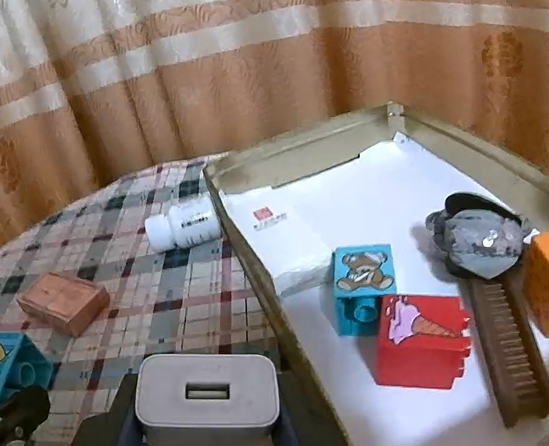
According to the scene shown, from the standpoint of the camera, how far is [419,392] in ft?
0.523

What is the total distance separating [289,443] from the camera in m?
0.083

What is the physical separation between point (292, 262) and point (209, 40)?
1.031 ft

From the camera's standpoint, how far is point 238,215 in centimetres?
25.7

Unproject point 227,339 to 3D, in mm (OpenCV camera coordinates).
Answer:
(-27, 68, 219)

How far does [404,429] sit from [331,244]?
0.137 m

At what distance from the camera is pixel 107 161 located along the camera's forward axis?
1.617 ft

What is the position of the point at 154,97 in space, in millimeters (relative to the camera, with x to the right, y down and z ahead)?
(-139, -157, 441)

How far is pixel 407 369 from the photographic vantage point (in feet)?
0.510

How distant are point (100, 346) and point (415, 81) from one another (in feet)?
1.738

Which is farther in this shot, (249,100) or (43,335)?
(249,100)

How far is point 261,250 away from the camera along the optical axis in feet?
0.744

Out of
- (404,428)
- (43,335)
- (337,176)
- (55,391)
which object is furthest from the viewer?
(337,176)

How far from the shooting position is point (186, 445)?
0.303 ft

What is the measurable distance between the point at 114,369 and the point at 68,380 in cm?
3.3

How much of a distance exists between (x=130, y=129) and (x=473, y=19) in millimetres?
508

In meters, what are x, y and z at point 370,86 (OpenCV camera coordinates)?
(0.126, -0.174, 0.459)

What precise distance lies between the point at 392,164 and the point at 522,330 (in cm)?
20.1

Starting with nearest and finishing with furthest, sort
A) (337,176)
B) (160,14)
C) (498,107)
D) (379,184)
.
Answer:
(379,184), (337,176), (160,14), (498,107)

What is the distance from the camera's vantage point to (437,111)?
53.8 cm

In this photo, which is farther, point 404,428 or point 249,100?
point 249,100

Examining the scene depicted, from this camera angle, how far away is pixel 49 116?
434 millimetres

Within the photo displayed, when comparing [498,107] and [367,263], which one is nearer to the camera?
[367,263]
